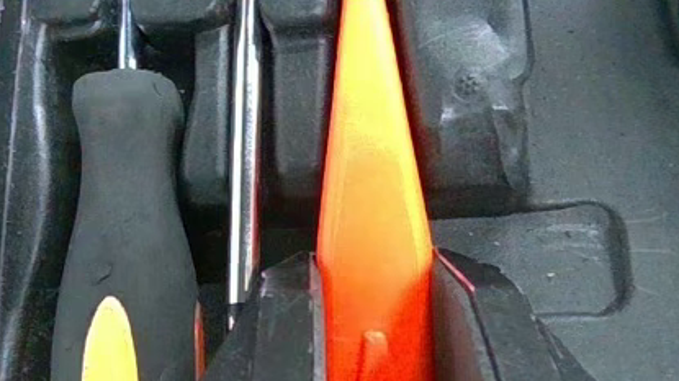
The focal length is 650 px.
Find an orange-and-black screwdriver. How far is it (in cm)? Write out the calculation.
Pixel: (373, 241)
Edge pixels: (317, 244), (428, 241)
Span in pixels = √((428 - 317)² + (244 - 241)²) = 111 px
Physical span ≈ 1.5 cm
Depth = focal length × physical span / span in pixels = 650 × 1.5 / 111 = 8.8 cm
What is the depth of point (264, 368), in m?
0.070
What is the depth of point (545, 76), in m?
0.113
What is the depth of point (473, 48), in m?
0.094
